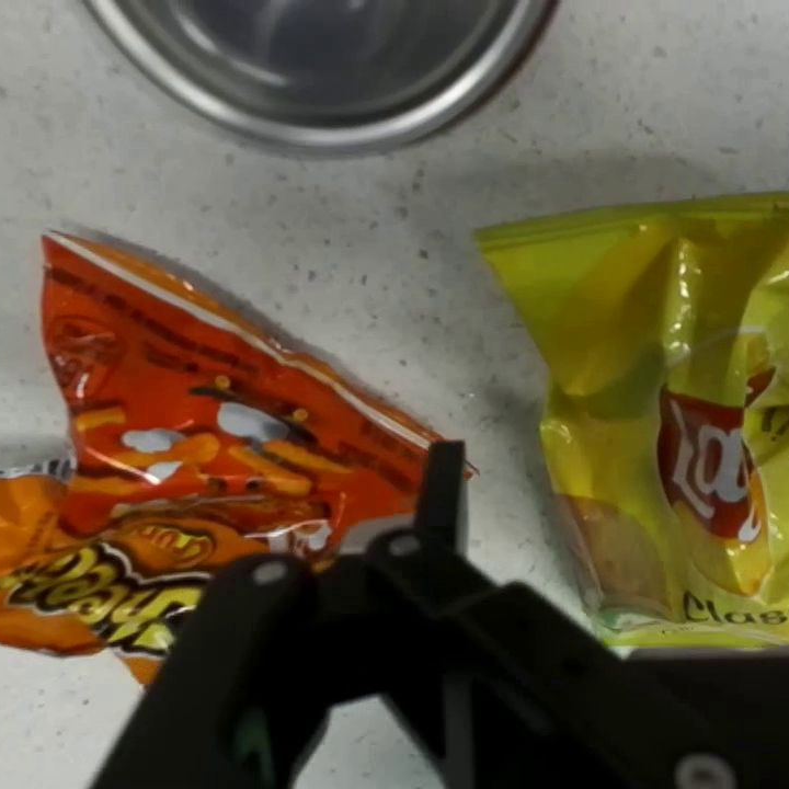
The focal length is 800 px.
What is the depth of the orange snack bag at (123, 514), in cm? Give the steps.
Actual size ≈ 9.7 cm
Edges: (36, 651), (248, 319)
Apparent size = √((248 - 36)² + (651 - 319)²) = 394 px
Depth = focal length × actual size / apparent size = 800 × 9.7 / 394 = 19.7 cm
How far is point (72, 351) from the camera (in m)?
0.179
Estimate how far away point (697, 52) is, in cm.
17.9
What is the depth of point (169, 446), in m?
0.180
